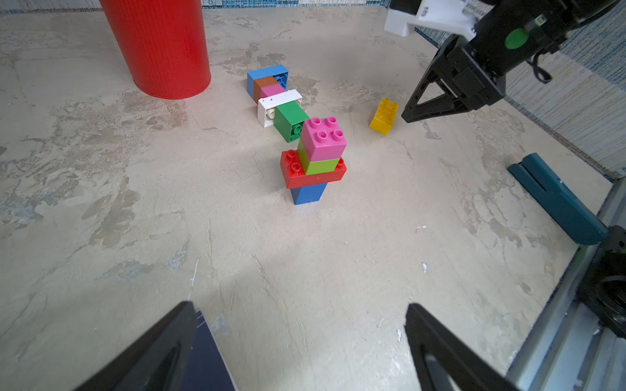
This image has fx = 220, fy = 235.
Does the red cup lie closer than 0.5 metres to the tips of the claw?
yes
